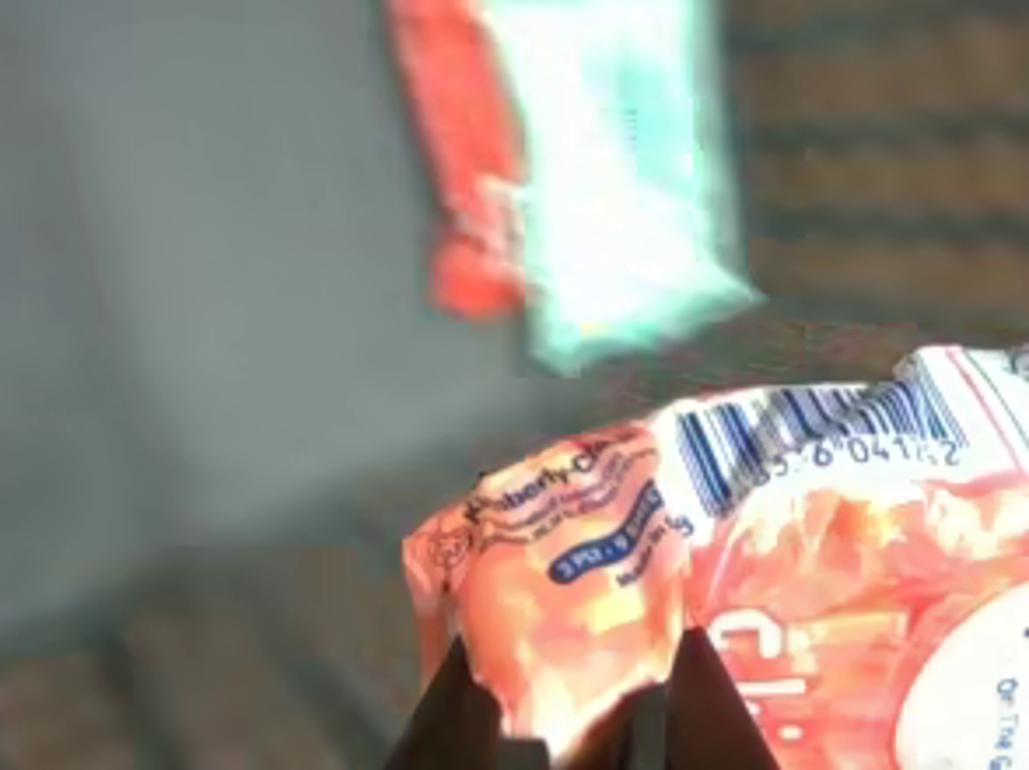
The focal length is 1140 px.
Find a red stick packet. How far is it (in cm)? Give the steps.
Position in the image: (432, 54)
Endpoints: (401, 74), (493, 55)
Apparent size = √((493 - 401)² + (74 - 55)²) = 94 px
Actual size ≈ 2.9 cm
Distance from the camera = focal length · actual size / apparent size = 1140 · 2.9 / 94 = 35.2 cm
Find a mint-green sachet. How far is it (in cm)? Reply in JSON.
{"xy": [624, 145], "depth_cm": 35.9}
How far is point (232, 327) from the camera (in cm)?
32.4
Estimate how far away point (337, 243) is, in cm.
33.6
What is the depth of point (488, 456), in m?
0.364
